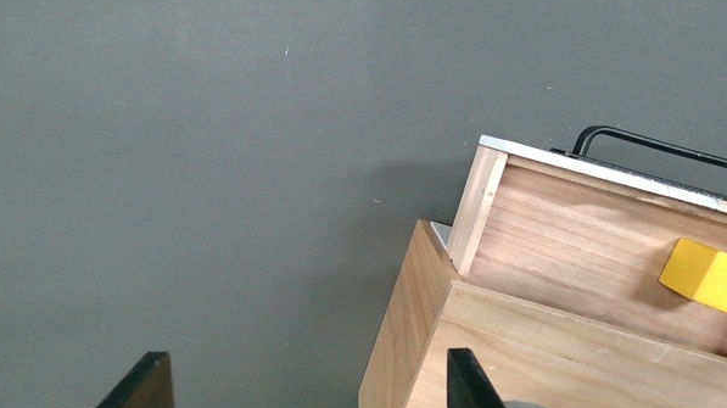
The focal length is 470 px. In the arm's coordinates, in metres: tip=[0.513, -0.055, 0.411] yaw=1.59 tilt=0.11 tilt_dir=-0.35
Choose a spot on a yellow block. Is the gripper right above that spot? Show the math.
Yellow block: pixel (695, 270)
Going straight down, the gripper lands at: (346, 187)
Error right in the image ≈ 0.310 m
Error up in the image ≈ -0.053 m
Image right, in the arm's axes = (cos(yaw), sin(yaw)) = (cos(1.59), sin(1.59)) = (-0.019, 1.000)
Image up, in the arm's axes = (-sin(yaw), cos(yaw)) = (-1.000, -0.019)
Move = error right × image right + error up × image up = 0.310 × (-0.019, 1.000) + (-0.053) × (-1.000, -0.019) = (0.047, 0.311) m
New position = tip + move = (0.513, -0.055) + (0.047, 0.311) = (0.560, 0.256) m
Distance to move = √(0.047² + 0.311²) = 0.315 m
Lined up (within 0.02 m)? 0.315 ≥ 0.02, so no
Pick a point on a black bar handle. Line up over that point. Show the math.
Black bar handle: pixel (585, 139)
Going straight down, the gripper lands at: (346, 187)
Error right in the image ≈ 0.215 m
Error up in the image ≈ 0.062 m
Image right, in the arm's axes = (cos(yaw), sin(yaw)) = (cos(1.59), sin(1.59)) = (-0.019, 1.000)
Image up, in the arm's axes = (-sin(yaw), cos(yaw)) = (-1.000, -0.019)
Move = error right × image right + error up × image up = 0.215 × (-0.019, 1.000) + 0.062 × (-1.000, -0.019) = (-0.066, 0.214) m
New position = tip + move = (0.513, -0.055) + (-0.066, 0.214) = (0.447, 0.159) m
Distance to move = √((-0.066)² + 0.214²) = 0.224 m
Lined up to begin with (within 0.02 m)? 0.224 ≥ 0.02, so no
